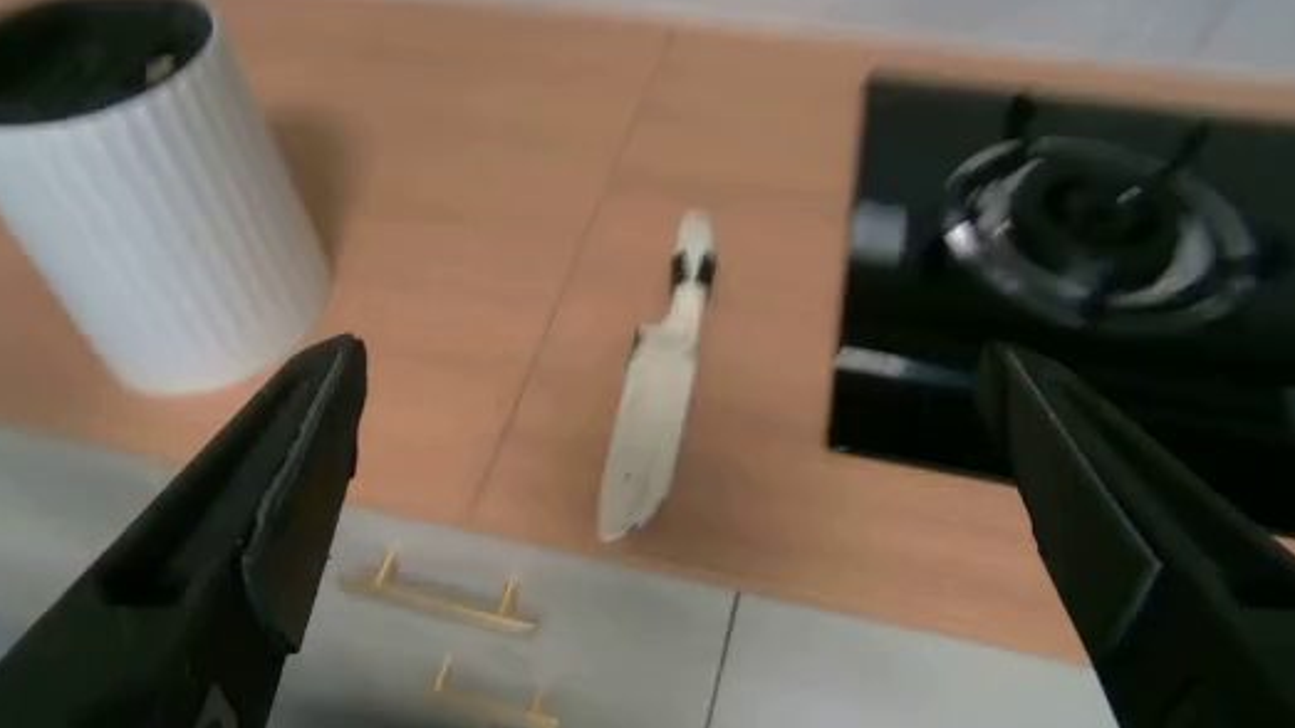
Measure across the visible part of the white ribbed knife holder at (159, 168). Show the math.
True size ≈ 14.4 cm
Endpoints: (33, 259), (254, 101)
Size in the image = √((254 − 33)² + (259 − 101)²) = 272 px
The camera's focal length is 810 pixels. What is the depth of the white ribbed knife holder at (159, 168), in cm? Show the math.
Depth = focal length × true size ÷ size in the image = 810 × 14.4 ÷ 272 = 42.9 cm
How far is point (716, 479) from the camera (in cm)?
44.7
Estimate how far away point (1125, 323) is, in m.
0.514
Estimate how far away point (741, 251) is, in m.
0.553
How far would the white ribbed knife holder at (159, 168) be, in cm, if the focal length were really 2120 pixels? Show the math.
Depth = focal length × true size ÷ size in the image = 2120 × 14.4 ÷ 272 = 112.2 cm
